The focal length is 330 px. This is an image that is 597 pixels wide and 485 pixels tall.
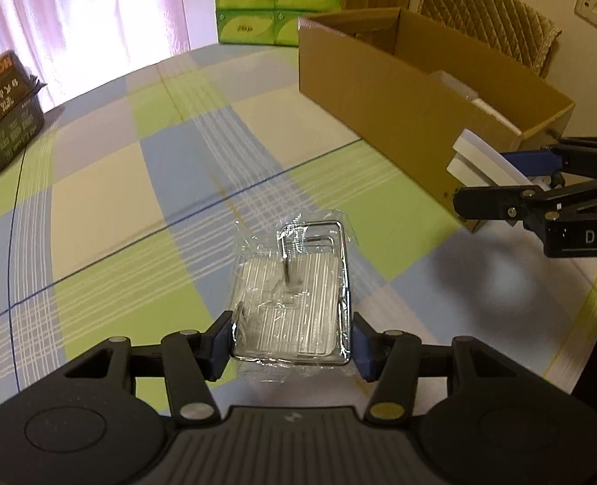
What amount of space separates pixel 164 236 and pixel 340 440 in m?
0.292

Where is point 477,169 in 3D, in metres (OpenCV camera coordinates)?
(0.100, -0.040, 0.159)

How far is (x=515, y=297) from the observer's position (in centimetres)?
26.5

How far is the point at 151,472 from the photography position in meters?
0.041

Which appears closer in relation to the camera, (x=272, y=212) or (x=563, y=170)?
(x=563, y=170)

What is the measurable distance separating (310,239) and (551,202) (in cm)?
12.4

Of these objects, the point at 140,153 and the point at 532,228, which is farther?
the point at 140,153

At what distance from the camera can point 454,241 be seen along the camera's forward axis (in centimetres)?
30.5

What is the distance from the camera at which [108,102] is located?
0.468 meters

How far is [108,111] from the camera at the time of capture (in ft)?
1.475

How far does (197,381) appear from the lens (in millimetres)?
73

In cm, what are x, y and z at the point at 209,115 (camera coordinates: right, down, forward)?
(-12.6, -18.0, 42.6)

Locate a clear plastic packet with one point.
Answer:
(293, 301)

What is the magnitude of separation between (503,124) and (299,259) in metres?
0.203

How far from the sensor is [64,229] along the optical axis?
308 mm

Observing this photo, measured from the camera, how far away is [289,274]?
0.164 meters

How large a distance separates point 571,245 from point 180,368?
5.84 inches

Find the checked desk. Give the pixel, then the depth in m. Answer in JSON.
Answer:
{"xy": [103, 188], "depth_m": 0.344}

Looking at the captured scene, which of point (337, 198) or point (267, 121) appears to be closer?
point (337, 198)
